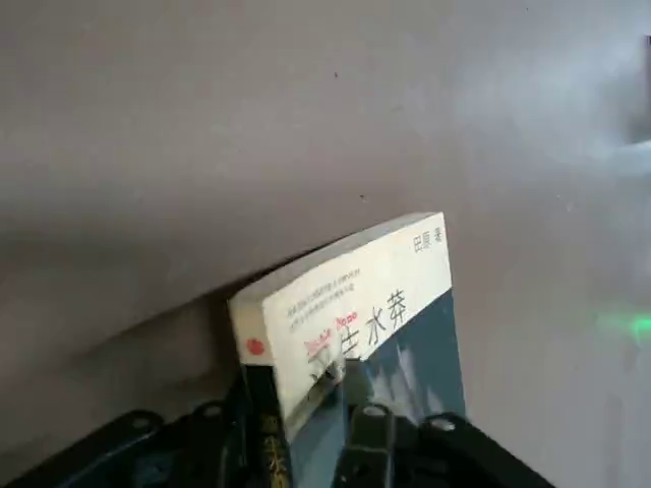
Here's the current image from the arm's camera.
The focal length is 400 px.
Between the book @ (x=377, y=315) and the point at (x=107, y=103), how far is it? 5.1 in
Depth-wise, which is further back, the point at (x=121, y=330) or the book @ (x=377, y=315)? The book @ (x=377, y=315)
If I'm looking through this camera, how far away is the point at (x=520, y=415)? 14.0 in
